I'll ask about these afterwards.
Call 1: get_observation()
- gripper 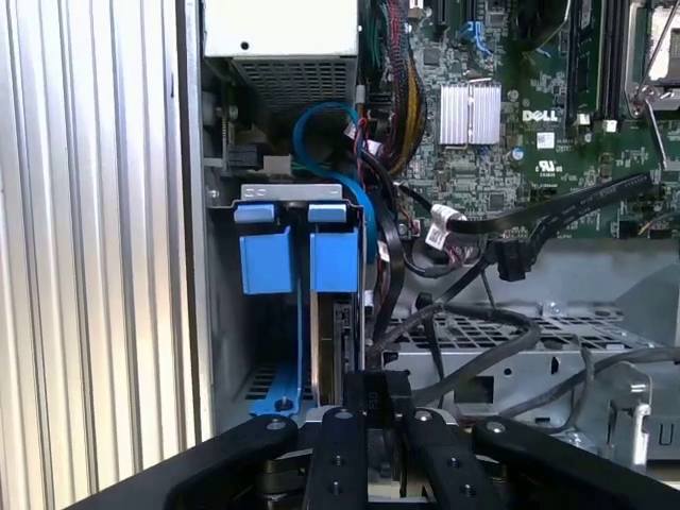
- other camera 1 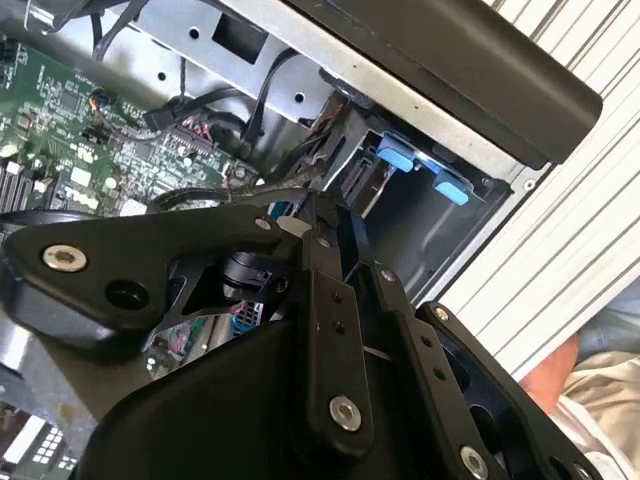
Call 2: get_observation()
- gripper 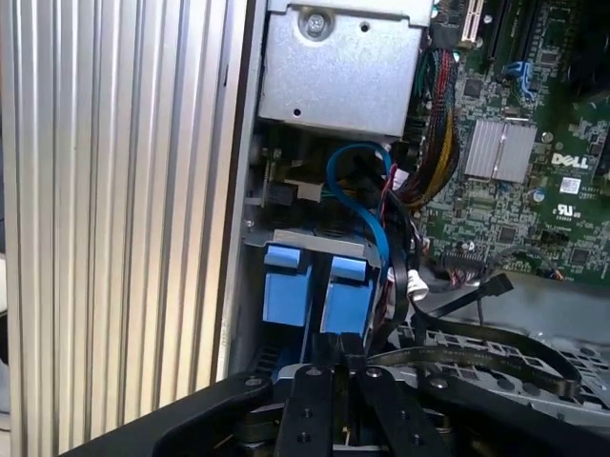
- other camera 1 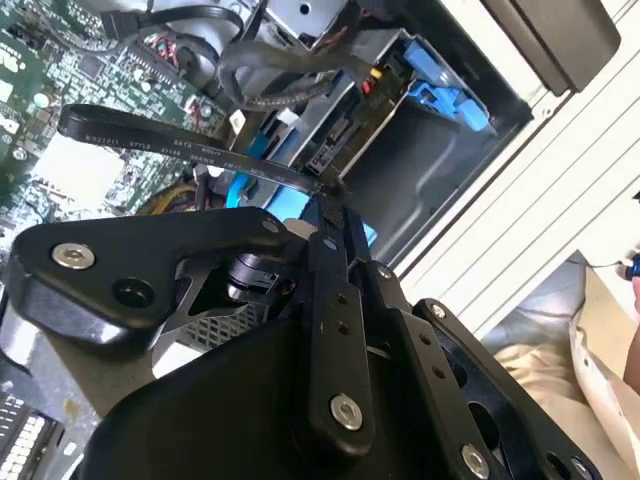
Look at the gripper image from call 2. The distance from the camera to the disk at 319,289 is 205 mm.
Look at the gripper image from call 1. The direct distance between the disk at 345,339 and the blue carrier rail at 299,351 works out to 41 mm.
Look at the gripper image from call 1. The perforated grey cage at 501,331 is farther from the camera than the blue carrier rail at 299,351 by 62 mm.
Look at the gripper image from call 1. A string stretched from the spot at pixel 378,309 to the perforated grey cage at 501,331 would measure 100 mm.
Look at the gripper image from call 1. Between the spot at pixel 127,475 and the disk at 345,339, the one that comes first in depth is the disk at 345,339.
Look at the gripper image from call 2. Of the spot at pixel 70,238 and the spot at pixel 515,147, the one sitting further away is the spot at pixel 70,238.
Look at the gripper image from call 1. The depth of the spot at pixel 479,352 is 252 mm.
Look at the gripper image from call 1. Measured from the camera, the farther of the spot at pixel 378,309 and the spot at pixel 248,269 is the spot at pixel 378,309.
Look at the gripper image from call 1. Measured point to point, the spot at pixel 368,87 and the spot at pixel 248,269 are 189 mm apart.
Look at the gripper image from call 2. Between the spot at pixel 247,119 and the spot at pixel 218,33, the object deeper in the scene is the spot at pixel 218,33.
